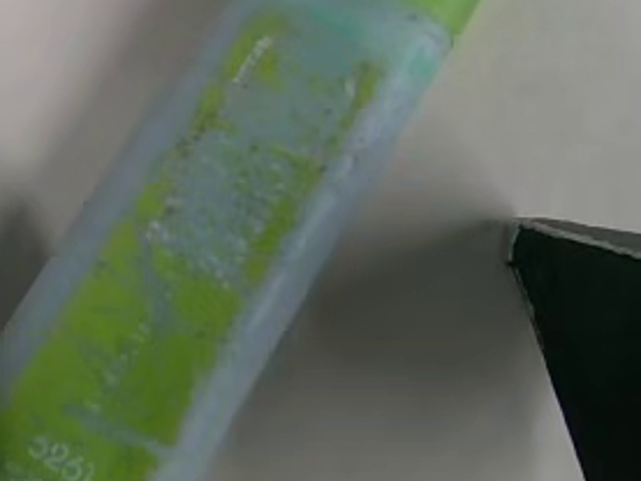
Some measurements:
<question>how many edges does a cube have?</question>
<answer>twelve edges</answer>
<question>farther from camera: the point at 163,375 than the point at 517,308?</question>
<answer>No.</answer>
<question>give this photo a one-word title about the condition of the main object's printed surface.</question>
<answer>worn</answer>
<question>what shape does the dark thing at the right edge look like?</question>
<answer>a pointed wedge</answer>
<question>I'd like to know the distance between the chunky translucent light-green highlighter at 218,181 and the point at 45,348. [mm] Roughly is fine.</question>
<answer>23 millimetres.</answer>
<question>What depth does the camera see the point at 262,401 at? [mm] Roughly is fine.</question>
<answer>103 millimetres.</answer>
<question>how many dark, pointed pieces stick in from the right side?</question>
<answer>just one</answer>
<question>depth of the chunky translucent light-green highlighter at 218,181
[mm] Roughly is fine.</question>
<answer>89 millimetres.</answer>
